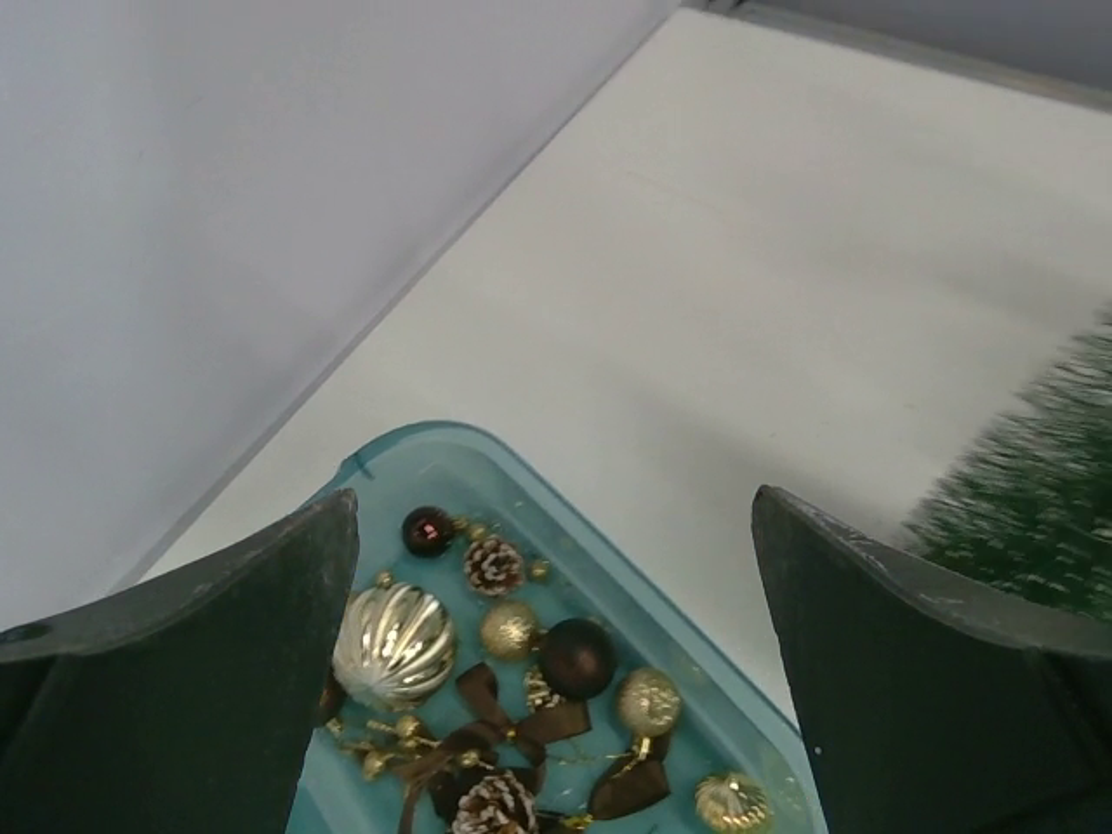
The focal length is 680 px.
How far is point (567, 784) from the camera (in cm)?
40.1
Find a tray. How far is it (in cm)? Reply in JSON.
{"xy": [454, 468], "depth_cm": 45.6}
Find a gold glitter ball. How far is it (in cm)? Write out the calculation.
Position in the image: (511, 626)
Edges: (499, 659), (518, 601)
Size in the image = √((518 − 499)² + (659 − 601)²) = 61 px
Actual size ≈ 3.7 cm
Distance = focal length × actual size / size in the image = 680 × 3.7 / 61 = 41.2 cm
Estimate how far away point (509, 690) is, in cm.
43.0
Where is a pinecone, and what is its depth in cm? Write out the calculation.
Position in the image: (492, 563)
Edges: (464, 567), (523, 567)
Size in the image = 523 − 464 = 59 px
Actual size ≈ 3.9 cm
Distance = focal length × actual size / size in the image = 680 × 3.9 / 59 = 44.9 cm
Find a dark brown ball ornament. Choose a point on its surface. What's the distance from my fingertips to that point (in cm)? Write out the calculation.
Where the fingertips would meet: pixel (553, 502), depth ≈ 14.9 cm
Dark brown ball ornament: pixel (577, 661), depth ≈ 39.7 cm
Forward = object depth − fingertip depth = 39.7 − 14.9 = 24.8 cm
Right of the fingertips ≈ 1.1 cm
Down from the fingertips ≈ 12.2 cm
Straight-line distance = √(forward² + right² + down²) = √(24.8² + 1.1² + 12.2²) = 27.7 cm
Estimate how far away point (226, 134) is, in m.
0.44
